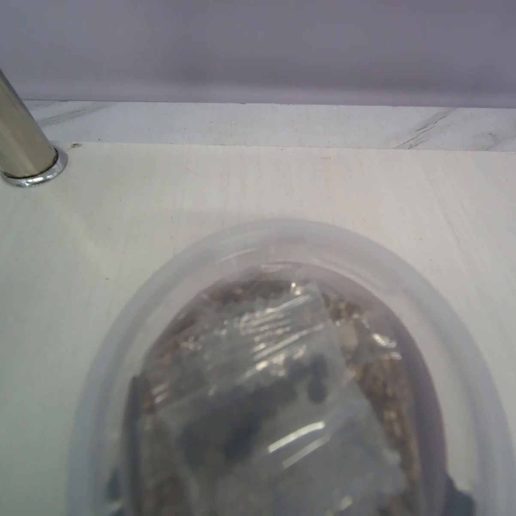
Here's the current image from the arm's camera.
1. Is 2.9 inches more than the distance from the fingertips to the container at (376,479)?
Yes
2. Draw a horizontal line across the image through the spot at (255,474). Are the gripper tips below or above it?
Above
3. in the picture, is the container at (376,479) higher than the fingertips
No
